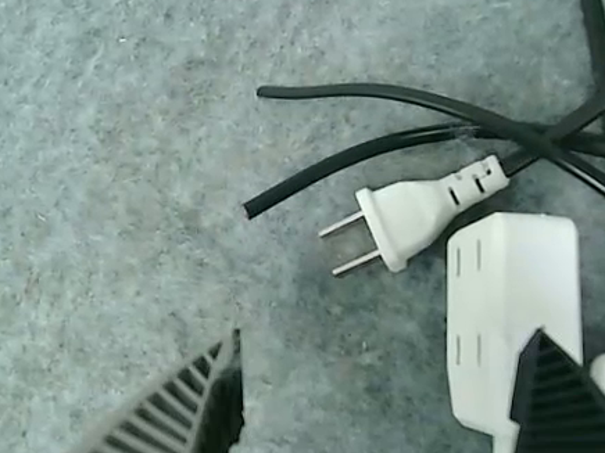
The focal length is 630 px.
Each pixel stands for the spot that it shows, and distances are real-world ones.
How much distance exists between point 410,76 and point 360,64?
15mm

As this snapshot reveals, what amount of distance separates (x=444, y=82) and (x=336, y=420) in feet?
0.313

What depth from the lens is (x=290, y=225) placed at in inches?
6.96

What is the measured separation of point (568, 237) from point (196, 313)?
101mm

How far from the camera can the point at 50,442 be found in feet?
0.602

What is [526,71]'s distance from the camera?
0.166 metres

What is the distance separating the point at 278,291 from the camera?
174 mm

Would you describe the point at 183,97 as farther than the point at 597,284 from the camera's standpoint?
Yes

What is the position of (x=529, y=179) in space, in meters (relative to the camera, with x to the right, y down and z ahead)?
(0.058, -0.012, 0.161)

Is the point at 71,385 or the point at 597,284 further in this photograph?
the point at 71,385

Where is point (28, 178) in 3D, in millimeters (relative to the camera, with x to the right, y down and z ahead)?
(-90, -16, 207)

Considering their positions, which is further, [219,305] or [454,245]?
[219,305]

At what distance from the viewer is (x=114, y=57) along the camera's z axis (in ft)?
0.679

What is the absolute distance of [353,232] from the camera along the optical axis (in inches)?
6.73

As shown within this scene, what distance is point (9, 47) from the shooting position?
22.2cm

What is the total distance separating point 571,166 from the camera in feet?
0.502

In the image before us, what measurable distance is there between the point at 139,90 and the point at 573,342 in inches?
5.77
